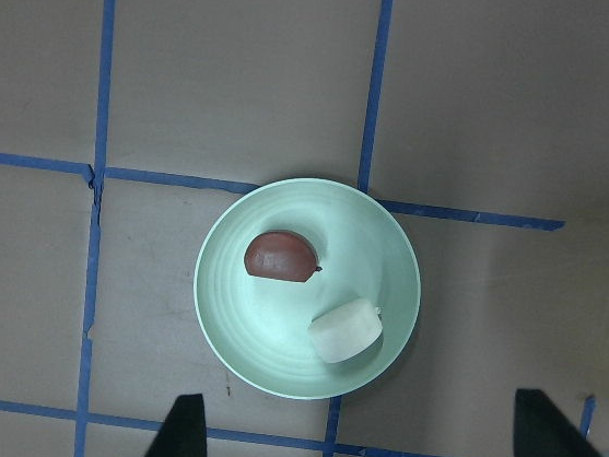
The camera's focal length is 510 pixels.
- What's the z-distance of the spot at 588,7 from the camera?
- It's roughly 433 millimeters from the lens.
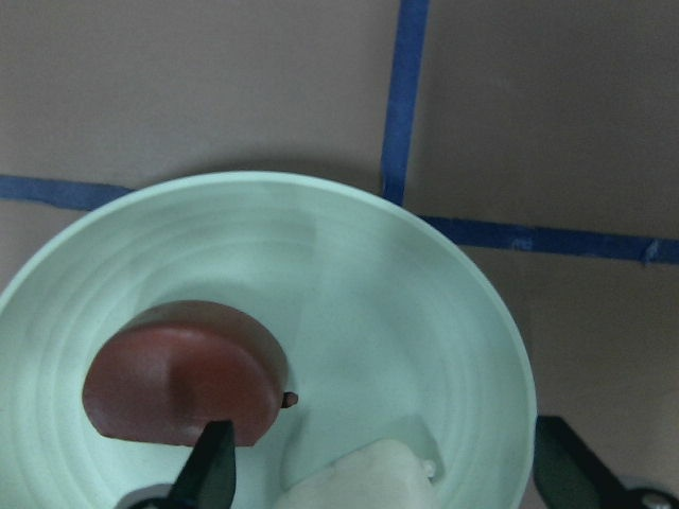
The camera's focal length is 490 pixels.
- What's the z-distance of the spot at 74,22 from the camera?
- It's roughly 160 millimeters from the lens.
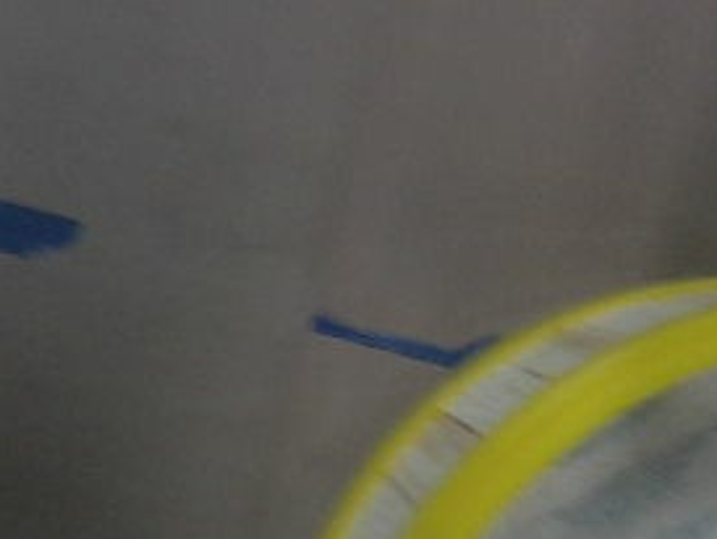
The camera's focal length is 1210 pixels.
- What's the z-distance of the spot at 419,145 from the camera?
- It's roughly 269 millimeters from the lens.
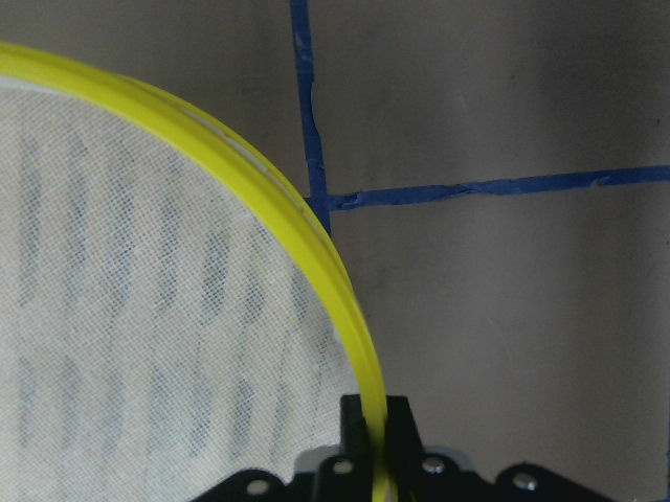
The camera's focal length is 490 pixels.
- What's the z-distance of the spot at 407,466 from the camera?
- It's roughly 116 millimeters from the lens.
